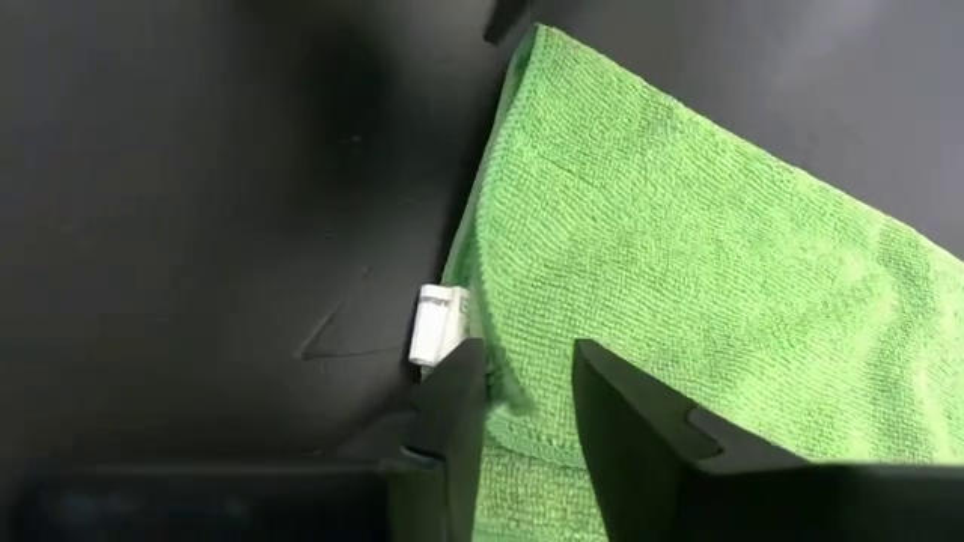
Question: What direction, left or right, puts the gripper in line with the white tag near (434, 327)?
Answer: Easy: left.

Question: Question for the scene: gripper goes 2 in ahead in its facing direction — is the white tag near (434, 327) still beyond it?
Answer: no

